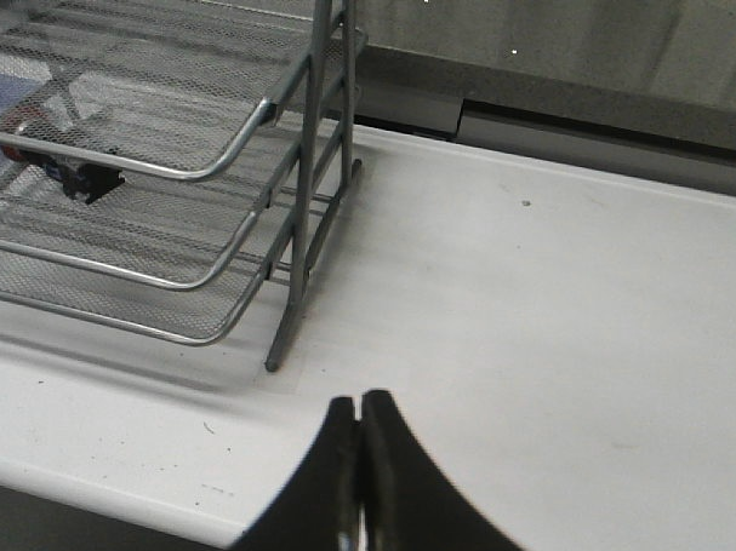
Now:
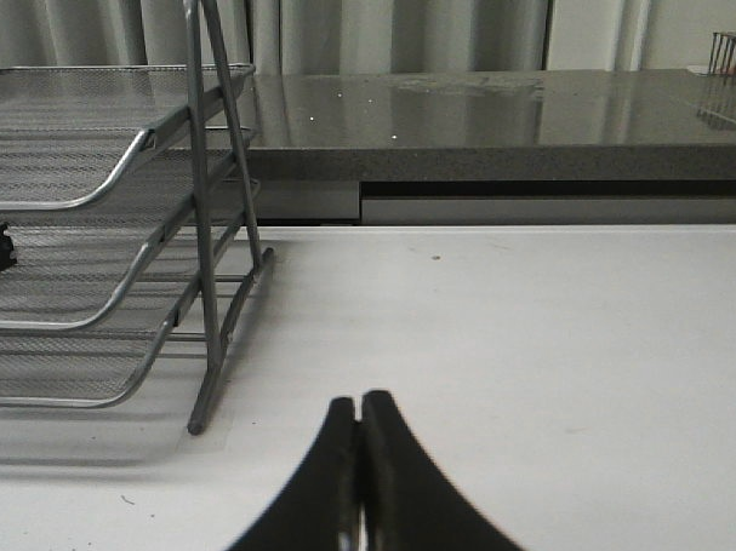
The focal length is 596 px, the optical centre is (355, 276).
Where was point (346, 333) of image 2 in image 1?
[421, 283]
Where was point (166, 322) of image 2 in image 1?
[259, 275]
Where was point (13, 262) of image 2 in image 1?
[120, 182]
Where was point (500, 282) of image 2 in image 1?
[587, 249]
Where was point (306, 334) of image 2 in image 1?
[382, 276]
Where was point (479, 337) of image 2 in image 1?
[552, 315]
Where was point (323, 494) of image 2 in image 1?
on the gripper
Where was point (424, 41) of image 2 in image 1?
out of view
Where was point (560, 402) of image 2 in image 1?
[616, 410]
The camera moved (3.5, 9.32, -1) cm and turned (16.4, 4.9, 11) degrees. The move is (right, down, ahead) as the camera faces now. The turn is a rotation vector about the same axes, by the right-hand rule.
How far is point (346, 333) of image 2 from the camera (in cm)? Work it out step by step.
In image 1: (421, 283)
Lens distortion: small
With the camera's turn undone = (421, 283) rotated by (-16.4, -4.9, -11) degrees = (388, 449)
Shift in y = 449 - 333 = 116 px
Pixels from centre = 449 - 276 = 173 px
Depth = (focal length * move down - pixels from centre * move ahead) / shift = (596 * 9.32 - 173 * (-1)) / 116 = (5554.72 - (-173)) / 116 = 5727.72 / 116 = 49.4 cm
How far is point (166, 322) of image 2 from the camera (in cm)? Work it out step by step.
In image 1: (259, 275)
Lens distortion: small
With the camera's turn undone = (259, 275) rotated by (-16.4, -4.9, -11) degrees = (219, 476)
Shift in y = 476 - 322 = 154 px
Pixels from centre = 476 - 276 = 200 px
Depth = (focal length * move down - pixels from centre * move ahead) / shift = (596 * 9.32 - 200 * (-1)) / 154 = (5554.72 - (-200)) / 154 = 5754.72 / 154 = 37.4 cm
